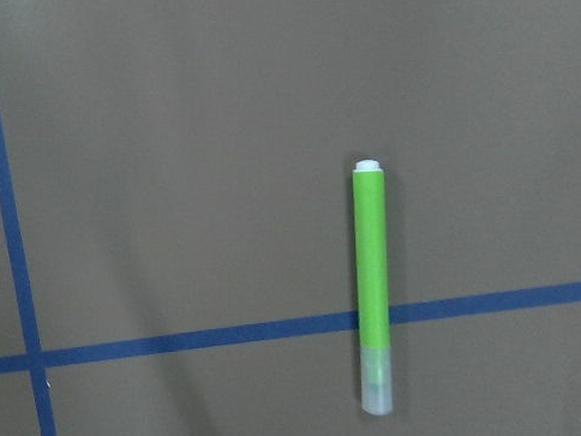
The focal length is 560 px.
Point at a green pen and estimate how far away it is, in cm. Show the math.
Location: (367, 173)
Endpoints: (367, 160), (377, 414)
Size in pixels = √((377 - 367)² + (414 - 160)²) = 254 px
True size ≈ 13.6 cm
Depth = focal length · true size / size in pixels = 560 · 13.6 / 254 = 30.0 cm
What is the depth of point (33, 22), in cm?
32.3
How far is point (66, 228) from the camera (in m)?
0.326
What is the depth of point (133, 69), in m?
0.315
